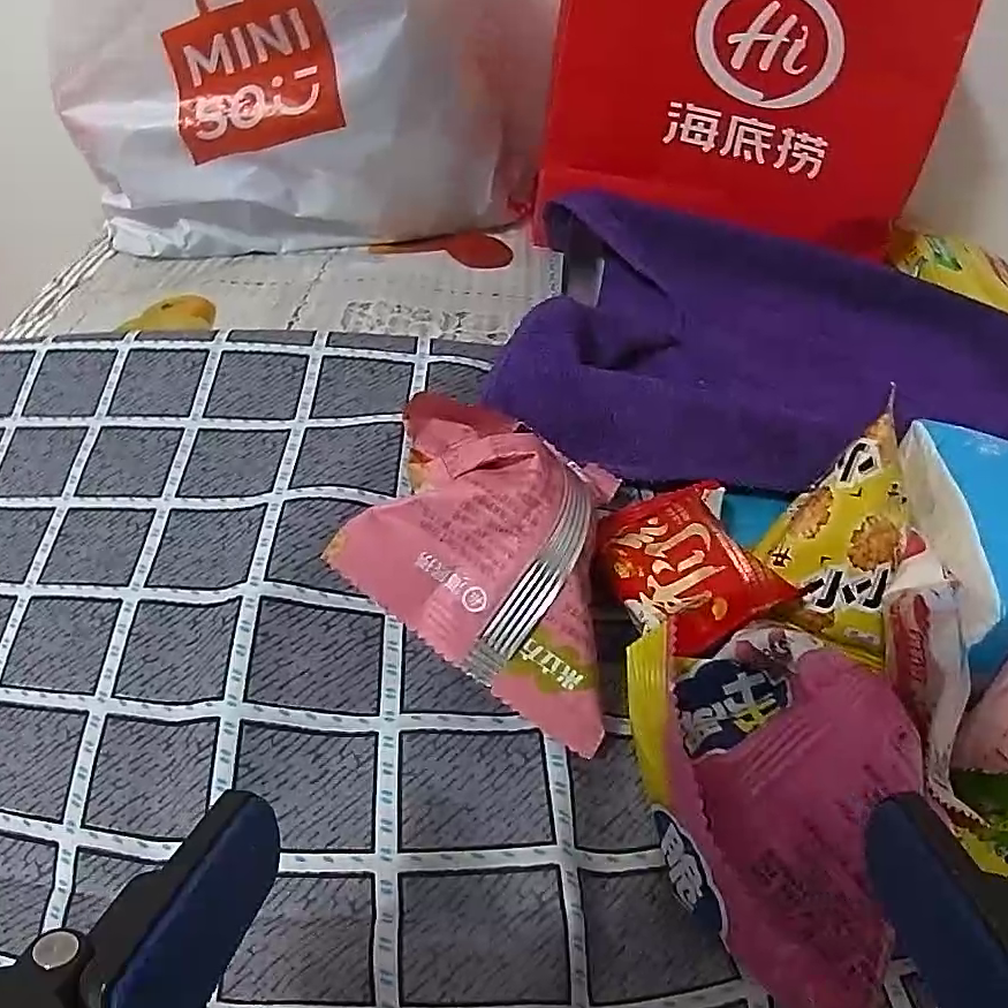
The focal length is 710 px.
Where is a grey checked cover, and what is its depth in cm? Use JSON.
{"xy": [70, 619], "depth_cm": 17.7}
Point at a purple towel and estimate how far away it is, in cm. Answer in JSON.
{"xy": [730, 354], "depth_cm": 32.5}
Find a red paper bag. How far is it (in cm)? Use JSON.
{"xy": [762, 36], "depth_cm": 28.7}
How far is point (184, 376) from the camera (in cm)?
24.1
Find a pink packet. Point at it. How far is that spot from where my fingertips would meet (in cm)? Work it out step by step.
Where the fingertips would meet: at (572, 780), depth ~ 13.1 cm
Pink packet: at (480, 561), depth ~ 16.9 cm
Ahead = object depth - fingertip depth = 16.9 - 13.1 = 3.8 cm
Right of the fingertips ~ -2.2 cm
Down from the fingertips ~ -4.3 cm
Straight-line distance = sqrt(ahead**2 + right**2 + down**2) = sqrt(3.8**2 + (-2.2)**2 + (-4.3)**2) = 6.1 cm
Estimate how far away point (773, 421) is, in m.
0.237
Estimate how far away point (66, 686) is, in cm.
16.4
